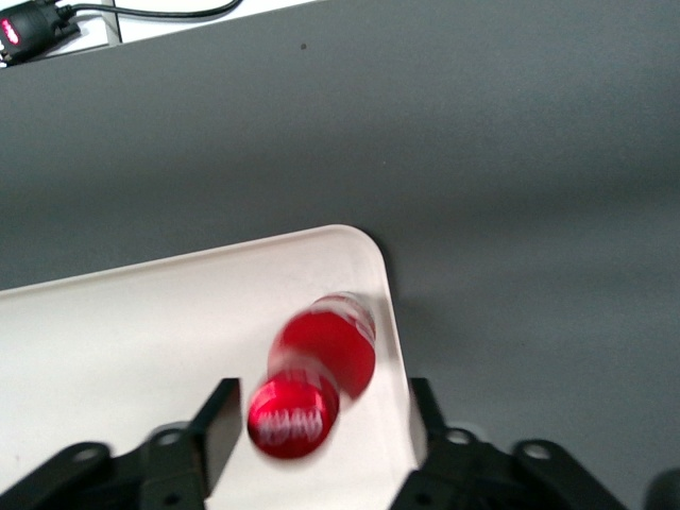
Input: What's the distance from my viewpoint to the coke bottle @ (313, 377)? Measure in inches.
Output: Roughly 5.6 in from the viewpoint.
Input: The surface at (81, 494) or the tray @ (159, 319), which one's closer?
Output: It looks like the surface at (81, 494) is nearer.
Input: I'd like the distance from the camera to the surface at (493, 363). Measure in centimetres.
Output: About 29.9 cm.
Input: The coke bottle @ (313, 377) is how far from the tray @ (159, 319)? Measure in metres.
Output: approx 0.211 m
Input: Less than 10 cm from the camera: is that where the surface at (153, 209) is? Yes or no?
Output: no
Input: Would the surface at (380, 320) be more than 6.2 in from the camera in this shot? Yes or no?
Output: yes
